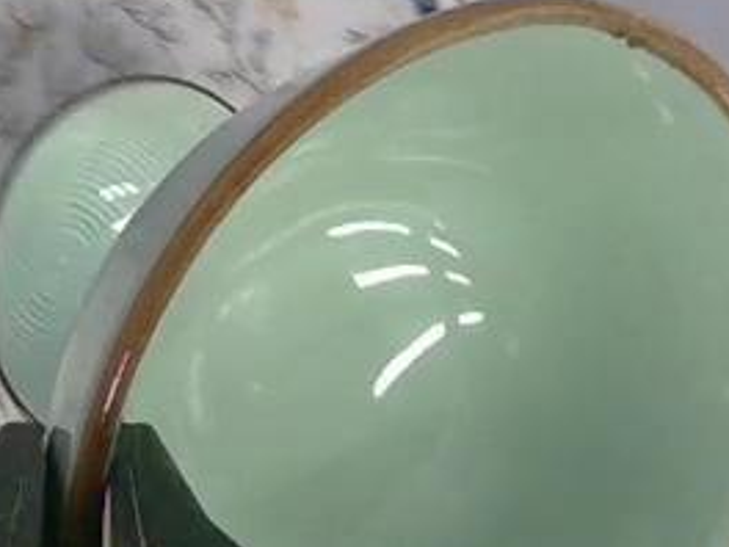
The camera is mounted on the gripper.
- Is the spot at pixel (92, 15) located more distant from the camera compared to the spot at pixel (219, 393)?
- Yes
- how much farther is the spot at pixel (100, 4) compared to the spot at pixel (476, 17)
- Approx. 24.1 cm
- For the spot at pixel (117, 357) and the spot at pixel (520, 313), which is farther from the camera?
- The spot at pixel (520, 313)
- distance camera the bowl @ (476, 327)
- Approx. 19.2 cm
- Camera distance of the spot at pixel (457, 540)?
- Approx. 19.6 cm
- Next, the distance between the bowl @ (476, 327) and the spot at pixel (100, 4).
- Approx. 24.3 cm
